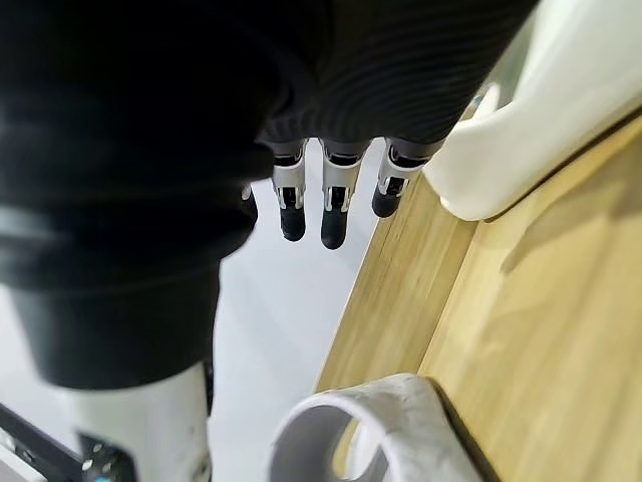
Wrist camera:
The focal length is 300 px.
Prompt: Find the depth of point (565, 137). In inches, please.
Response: 5.3 inches

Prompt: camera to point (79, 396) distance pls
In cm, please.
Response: 4.9 centimeters

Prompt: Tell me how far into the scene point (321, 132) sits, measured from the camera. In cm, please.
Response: 7.6 centimeters

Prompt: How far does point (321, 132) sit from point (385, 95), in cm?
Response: 1.8 centimeters

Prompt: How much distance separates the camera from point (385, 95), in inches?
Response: 2.5 inches

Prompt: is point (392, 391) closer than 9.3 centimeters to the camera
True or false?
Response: False

